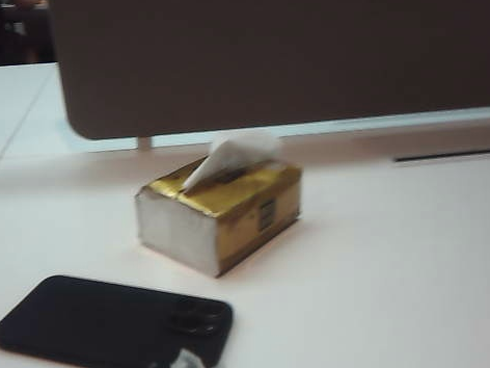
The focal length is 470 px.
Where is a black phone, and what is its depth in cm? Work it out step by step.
Location: (102, 325)
Edges: (10, 311), (223, 346)
Apparent span = sqrt((223 - 10)**2 + (346 - 311)**2) = 216 px
Actual span ~ 16.1 cm
Distance from the camera = focal length * actual span / apparent span = 470 * 16.1 / 216 = 35.0 cm
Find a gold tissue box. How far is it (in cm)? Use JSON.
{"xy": [208, 227], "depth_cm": 38.4}
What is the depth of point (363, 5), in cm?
62.9
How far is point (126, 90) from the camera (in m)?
0.630
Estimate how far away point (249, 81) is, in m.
0.652
